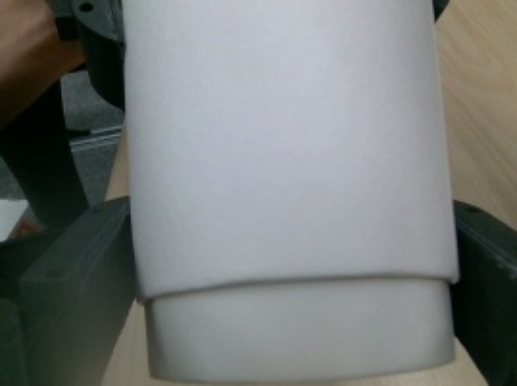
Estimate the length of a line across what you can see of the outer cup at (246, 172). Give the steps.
Real span ~ 5.9 cm
Endpoints: (130, 178), (447, 162)
Apparent span = sqrt((447 - 130)**2 + (178 - 162)**2) = 317 px
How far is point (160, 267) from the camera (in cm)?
7.7
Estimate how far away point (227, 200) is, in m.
0.071
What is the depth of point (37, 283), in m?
0.063
